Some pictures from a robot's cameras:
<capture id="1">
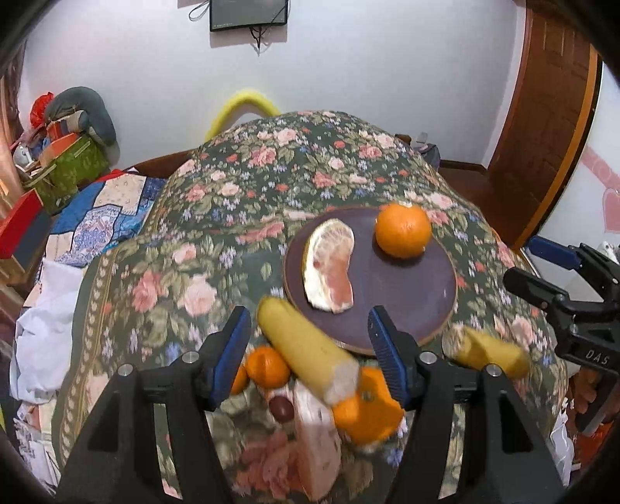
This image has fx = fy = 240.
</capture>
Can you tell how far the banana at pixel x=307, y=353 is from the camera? 14.5 centimeters
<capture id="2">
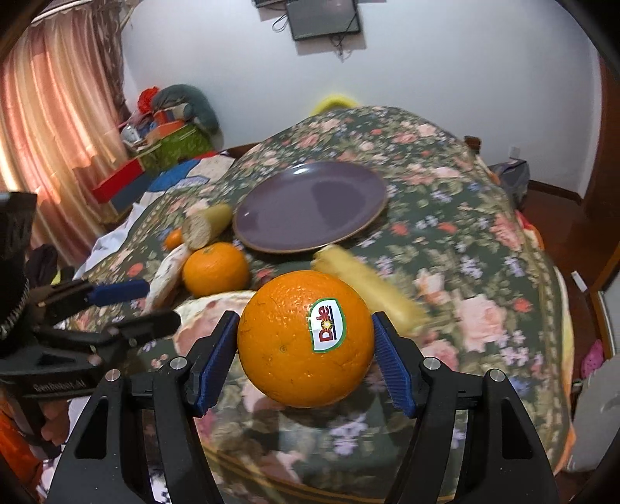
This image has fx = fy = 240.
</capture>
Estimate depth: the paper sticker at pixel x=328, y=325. 9.3 centimeters
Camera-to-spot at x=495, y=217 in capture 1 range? 141.3 centimeters
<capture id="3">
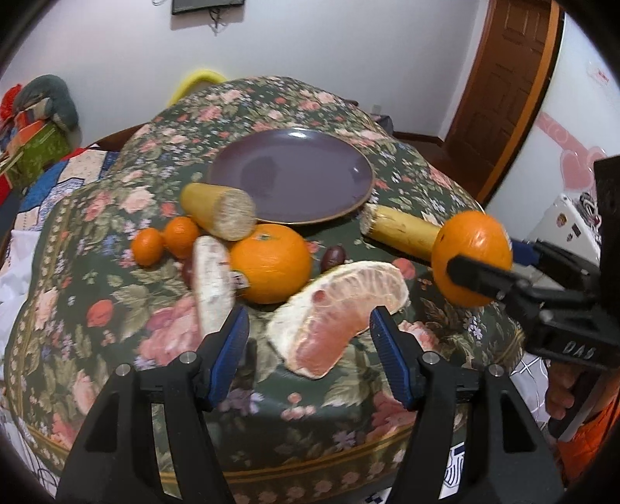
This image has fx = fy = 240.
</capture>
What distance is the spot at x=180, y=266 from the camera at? 18.4 centimeters
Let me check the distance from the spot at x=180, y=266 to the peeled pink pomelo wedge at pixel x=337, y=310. 13.6 centimeters
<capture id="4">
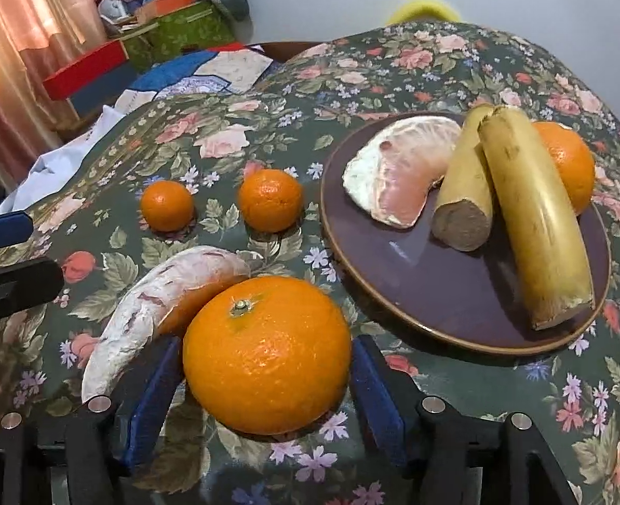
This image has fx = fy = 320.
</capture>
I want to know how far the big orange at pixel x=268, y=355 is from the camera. 9.2 centimeters
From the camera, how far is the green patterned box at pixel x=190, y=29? 115.2 centimeters
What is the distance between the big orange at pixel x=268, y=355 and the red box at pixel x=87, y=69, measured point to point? 109.0 centimeters
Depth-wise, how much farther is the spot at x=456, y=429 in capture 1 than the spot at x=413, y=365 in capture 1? 6.3 centimeters
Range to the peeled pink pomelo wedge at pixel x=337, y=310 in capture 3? 15.3 centimeters
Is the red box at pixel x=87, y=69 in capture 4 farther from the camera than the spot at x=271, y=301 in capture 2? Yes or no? yes
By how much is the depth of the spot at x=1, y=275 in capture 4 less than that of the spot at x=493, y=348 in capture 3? 7.7 centimeters
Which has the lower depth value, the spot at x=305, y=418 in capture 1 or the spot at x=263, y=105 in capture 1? the spot at x=305, y=418 in capture 1
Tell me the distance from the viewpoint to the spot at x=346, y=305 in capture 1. 22.8 centimeters
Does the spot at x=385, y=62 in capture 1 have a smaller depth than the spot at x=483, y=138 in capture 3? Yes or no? yes
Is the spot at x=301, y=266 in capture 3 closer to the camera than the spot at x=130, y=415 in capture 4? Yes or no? no
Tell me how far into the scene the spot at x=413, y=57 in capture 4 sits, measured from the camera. 42.9 centimeters
